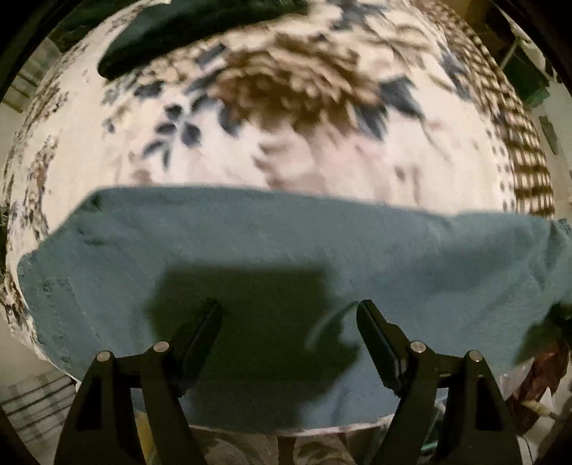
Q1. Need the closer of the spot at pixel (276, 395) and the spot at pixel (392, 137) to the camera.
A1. The spot at pixel (276, 395).

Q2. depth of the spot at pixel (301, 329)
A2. Around 0.153 meters.

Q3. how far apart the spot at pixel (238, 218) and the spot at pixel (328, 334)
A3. Around 0.110 meters.

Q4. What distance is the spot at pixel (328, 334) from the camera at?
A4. Around 0.153 meters.

